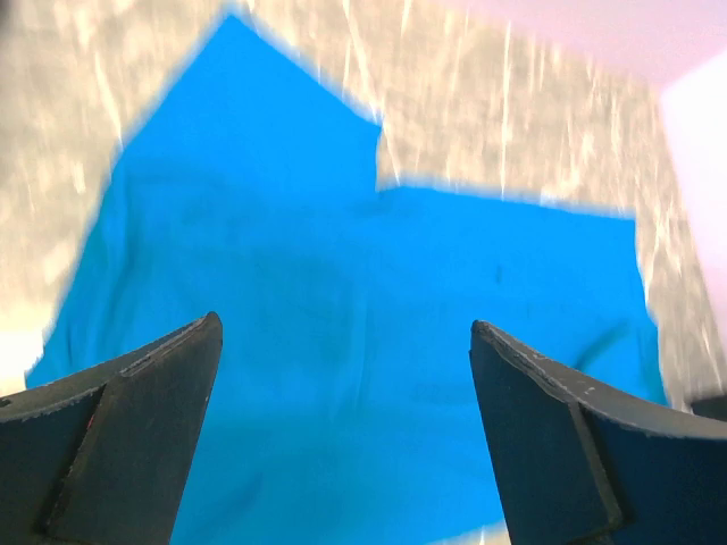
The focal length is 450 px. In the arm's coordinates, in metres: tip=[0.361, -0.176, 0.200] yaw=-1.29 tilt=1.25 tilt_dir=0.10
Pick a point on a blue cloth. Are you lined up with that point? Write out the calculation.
Blue cloth: at (243, 210)
Spot straight below the gripper: (225, 375)
Error right in the image ≈ 0.000 m
Error up in the image ≈ 0.123 m
Image right, in the arm's axes = (cos(yaw), sin(yaw)) = (cos(-1.29), sin(-1.29)) = (0.277, -0.961)
Image up, in the arm's axes = (-sin(yaw), cos(yaw)) = (0.961, 0.277)
Move = error right · image right + error up · image up = 0.000 · (0.277, -0.961) + 0.123 · (0.961, 0.277) = (0.118, 0.034) m
Target = tip + move = (0.361, -0.176) + (0.118, 0.034) = (0.479, -0.142) m
Distance to move = √(0.118² + 0.034²) = 0.123 m
Lined up (within 0.02 m)? 0.123 ≥ 0.02, so no
